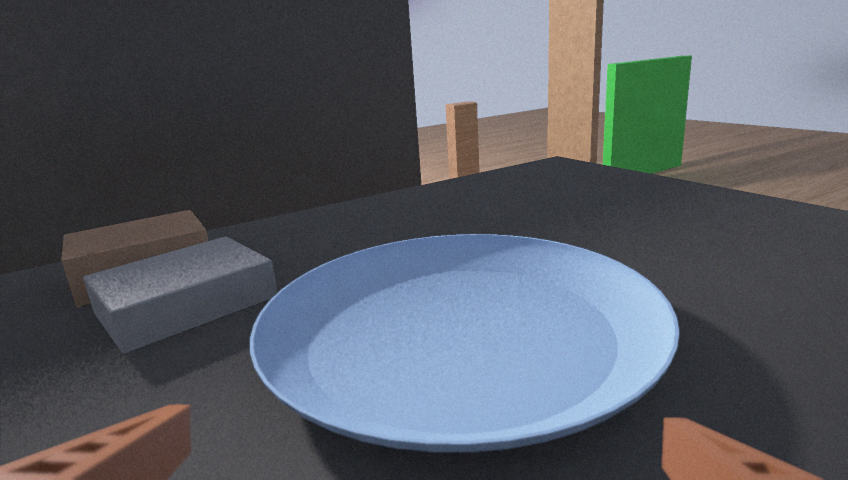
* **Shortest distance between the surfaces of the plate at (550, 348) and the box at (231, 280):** 2.7 centimeters
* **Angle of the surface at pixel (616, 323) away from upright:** 70 deg
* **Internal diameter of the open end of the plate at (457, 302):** 19.0 centimeters
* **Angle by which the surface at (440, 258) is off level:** 27 deg
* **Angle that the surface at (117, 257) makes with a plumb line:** 0 deg
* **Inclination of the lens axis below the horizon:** 20 deg
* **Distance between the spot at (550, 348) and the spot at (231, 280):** 17.9 centimeters
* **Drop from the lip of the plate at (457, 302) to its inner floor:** 1.6 centimeters
